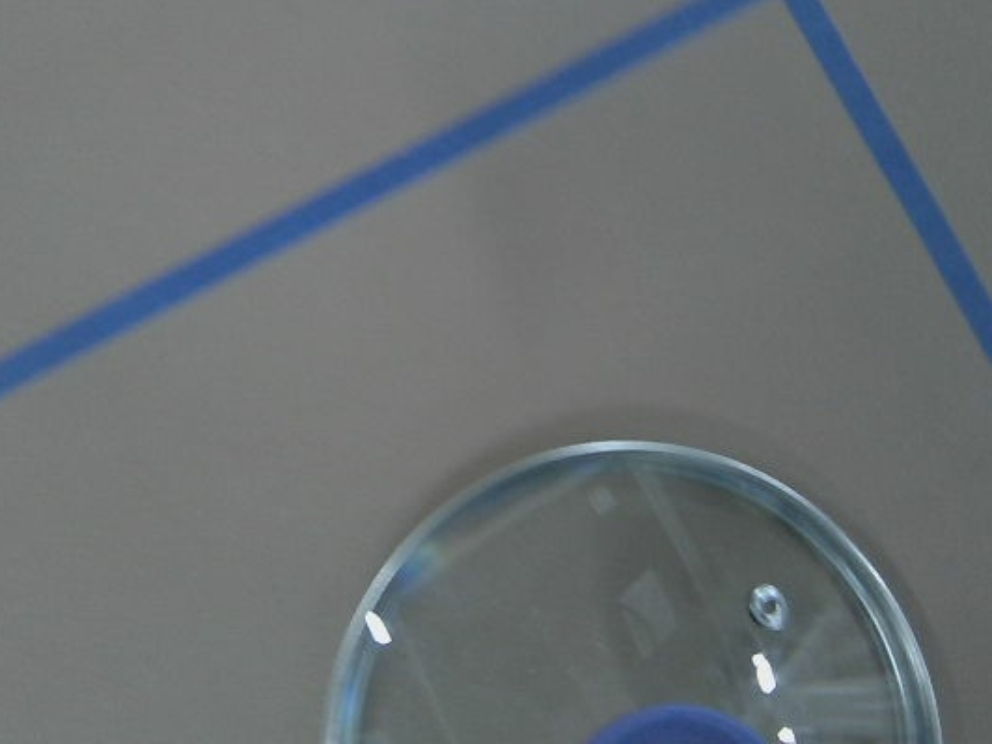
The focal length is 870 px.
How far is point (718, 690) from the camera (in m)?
0.254
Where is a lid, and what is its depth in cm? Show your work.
Pixel: (620, 593)
Edge pixels: (368, 592), (888, 592)
Span in pixels = 888 - 368 = 520 px
Actual span ≈ 15.5 cm
Distance from the camera = focal length * actual span / span in pixels = 870 * 15.5 / 520 = 25.9 cm
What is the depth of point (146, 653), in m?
0.253
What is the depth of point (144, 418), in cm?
25.8
